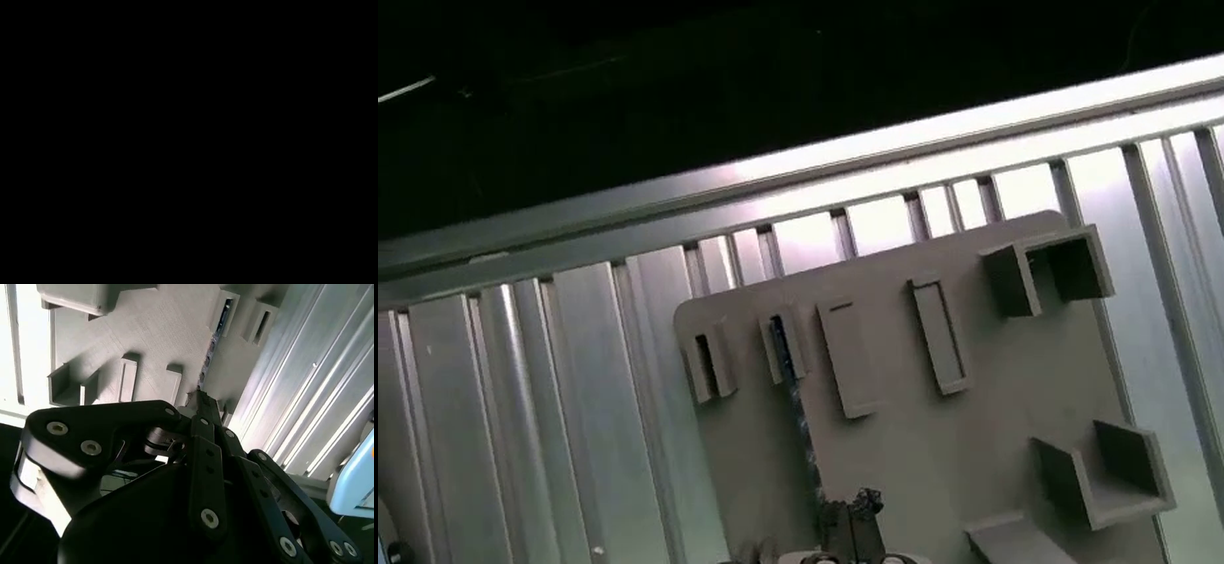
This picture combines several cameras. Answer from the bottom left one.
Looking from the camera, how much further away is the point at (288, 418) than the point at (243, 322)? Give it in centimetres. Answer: 6.5 centimetres
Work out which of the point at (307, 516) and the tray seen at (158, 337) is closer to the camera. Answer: the point at (307, 516)
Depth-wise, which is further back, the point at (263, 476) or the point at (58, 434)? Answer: the point at (263, 476)
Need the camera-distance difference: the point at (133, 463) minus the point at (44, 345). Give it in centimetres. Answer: -13.9 centimetres
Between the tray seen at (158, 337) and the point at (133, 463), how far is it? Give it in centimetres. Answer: 16.4 centimetres
